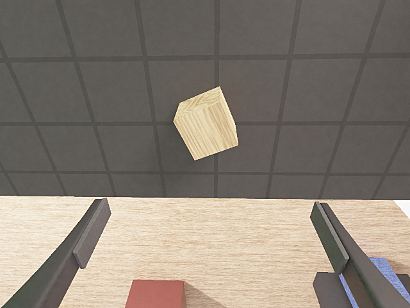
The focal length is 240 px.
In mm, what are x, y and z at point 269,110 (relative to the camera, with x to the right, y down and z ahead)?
(47, -32, 174)

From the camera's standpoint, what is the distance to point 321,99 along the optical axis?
16.9 cm

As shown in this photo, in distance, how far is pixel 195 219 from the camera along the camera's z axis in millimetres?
1407

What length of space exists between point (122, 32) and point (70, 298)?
243.1cm

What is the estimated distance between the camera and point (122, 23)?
148 millimetres

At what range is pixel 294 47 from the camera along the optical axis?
0.497 ft

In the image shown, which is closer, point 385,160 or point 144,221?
point 385,160

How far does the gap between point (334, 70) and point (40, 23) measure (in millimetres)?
188

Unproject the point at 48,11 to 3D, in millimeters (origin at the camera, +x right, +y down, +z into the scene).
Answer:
(-95, -86, 146)

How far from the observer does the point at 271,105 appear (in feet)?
0.56

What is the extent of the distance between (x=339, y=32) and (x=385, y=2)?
27mm

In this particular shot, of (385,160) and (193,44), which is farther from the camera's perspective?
(385,160)

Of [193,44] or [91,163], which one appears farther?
[91,163]

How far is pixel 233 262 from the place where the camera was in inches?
63.74

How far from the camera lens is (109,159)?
0.20 metres

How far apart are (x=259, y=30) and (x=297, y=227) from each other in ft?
4.77

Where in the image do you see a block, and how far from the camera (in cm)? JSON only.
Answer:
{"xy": [206, 123], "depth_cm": 14.8}

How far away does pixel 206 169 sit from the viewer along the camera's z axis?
205mm
